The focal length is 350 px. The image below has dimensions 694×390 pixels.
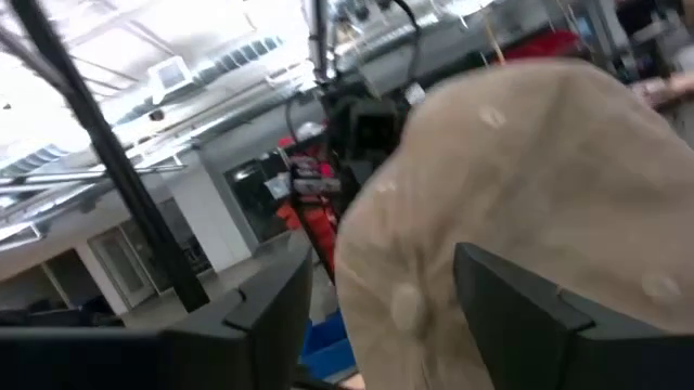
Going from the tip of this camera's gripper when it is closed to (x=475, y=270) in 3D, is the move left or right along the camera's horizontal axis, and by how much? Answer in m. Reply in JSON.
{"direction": "right", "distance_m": 0.022}

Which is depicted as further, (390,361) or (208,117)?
(208,117)

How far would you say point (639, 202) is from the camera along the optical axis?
129mm

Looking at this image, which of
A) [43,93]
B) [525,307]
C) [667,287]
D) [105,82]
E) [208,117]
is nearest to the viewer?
[525,307]

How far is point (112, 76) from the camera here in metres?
3.505

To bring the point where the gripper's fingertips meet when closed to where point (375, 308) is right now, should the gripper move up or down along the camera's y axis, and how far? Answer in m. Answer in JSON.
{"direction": "down", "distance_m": 0.027}

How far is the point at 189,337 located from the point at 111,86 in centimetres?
449.8

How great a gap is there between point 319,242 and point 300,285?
9.309 ft

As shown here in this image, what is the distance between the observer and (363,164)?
357 mm

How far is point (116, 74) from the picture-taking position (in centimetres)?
352.2

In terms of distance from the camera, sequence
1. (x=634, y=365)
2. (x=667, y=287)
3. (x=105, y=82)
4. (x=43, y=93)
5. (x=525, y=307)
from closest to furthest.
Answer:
(x=634, y=365), (x=525, y=307), (x=667, y=287), (x=43, y=93), (x=105, y=82)

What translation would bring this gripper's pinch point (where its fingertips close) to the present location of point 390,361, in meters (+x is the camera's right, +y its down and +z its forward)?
(0.005, 0.044, 0.024)

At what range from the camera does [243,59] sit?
13.050 ft

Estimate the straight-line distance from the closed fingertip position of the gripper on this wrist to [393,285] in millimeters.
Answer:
34

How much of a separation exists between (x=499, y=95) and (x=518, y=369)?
110 mm

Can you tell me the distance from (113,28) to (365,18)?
10.308 ft

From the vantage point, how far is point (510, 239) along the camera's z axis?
130 mm

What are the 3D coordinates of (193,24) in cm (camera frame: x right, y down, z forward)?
(-151.2, -167.7, 336.4)

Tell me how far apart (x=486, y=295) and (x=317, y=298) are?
3.212 meters

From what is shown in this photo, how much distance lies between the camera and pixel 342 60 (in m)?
5.123

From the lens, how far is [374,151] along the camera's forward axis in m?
0.385

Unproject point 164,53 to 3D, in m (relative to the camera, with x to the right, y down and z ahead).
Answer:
(-1.906, -1.478, 3.570)

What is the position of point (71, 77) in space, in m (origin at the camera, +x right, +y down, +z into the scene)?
(-0.475, -0.204, 0.590)

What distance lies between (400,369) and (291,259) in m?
0.072

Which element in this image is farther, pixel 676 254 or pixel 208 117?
pixel 208 117

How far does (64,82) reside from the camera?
586 millimetres

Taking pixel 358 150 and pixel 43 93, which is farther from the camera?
pixel 43 93
